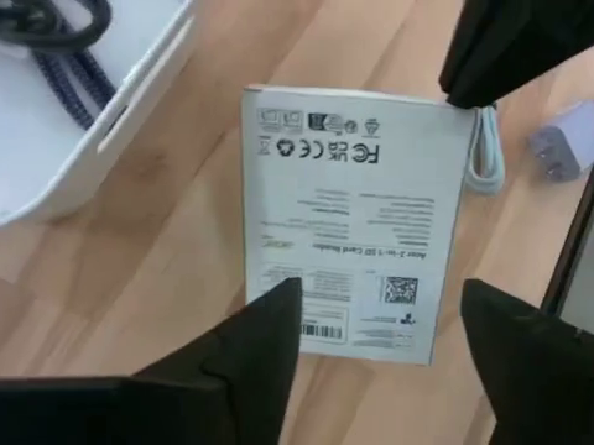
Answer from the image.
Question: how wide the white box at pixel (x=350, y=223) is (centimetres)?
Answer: 8.2 centimetres

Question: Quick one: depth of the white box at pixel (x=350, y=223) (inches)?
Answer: 6.2 inches

